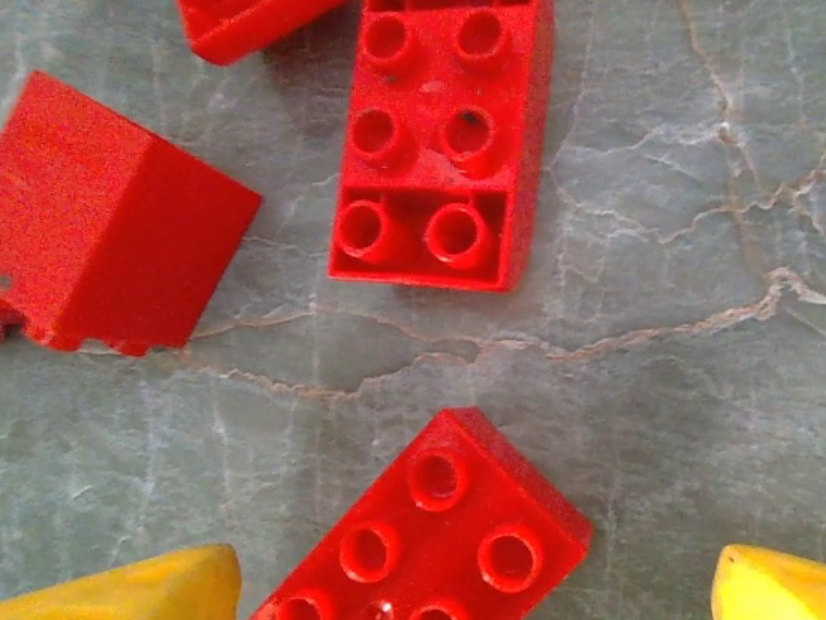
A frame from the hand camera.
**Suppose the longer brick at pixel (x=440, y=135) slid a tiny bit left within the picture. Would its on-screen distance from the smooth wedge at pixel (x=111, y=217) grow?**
no

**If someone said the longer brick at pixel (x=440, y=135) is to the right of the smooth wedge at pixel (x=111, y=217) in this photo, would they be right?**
yes

